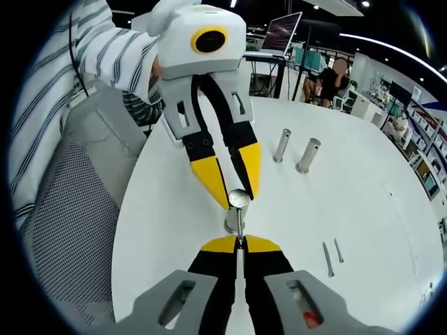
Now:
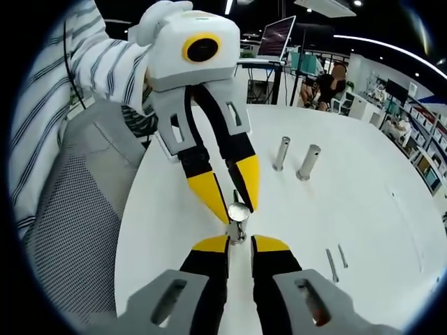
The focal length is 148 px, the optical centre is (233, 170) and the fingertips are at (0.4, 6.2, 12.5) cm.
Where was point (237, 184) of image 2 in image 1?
[239, 171]
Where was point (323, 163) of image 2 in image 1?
[322, 158]
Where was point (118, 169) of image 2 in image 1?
[118, 157]
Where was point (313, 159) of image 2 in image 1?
[312, 152]
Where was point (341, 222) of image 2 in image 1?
[337, 217]
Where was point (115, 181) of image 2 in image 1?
[114, 169]
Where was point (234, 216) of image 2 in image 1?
[235, 202]
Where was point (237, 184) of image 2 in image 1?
[238, 170]
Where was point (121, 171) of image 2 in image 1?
[121, 159]
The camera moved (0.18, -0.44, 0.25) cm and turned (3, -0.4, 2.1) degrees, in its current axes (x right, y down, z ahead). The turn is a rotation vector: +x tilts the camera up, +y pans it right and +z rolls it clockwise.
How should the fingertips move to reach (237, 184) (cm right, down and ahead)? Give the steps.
Same point in image 1: (239, 171)
Lens distortion: small
Corrected for the turn = (239, 171) rotated by (-3, 0.4, -2.1) degrees = (240, 179)
Disparity in y = 179 - 184 = -5 px, too small to triangulate
Depth ≈ 13.1 cm
Right of the camera = (x - centre x) * depth / focal length = (237 - 233) * 13.1 / 148 = 0.4 cm
Down from the camera = (y - centre y) * depth / focal length = (184 - 170) * 13.1 / 148 = 1.2 cm
Offset = (right, down, depth) - fingertips = (0.4, 1.2, 13.1) - (0.4, 6.2, 12.5) = (0.0, -5.0, 0.6) cm
Between the fingers? no
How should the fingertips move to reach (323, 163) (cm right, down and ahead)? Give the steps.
Same point in image 1: (322, 158)
Lens distortion: too large to triangulate
Depth ≈ 27.8 cm
Right of the camera ≈ 19.4 cm
Down from the camera ≈ -1.6 cm
Offset = (right, down, depth) - fingertips = (19.4, -1.6, 27.8) - (0.4, 6.2, 12.5) = (19.0, -7.8, 15.3) cm
Between the fingers? no
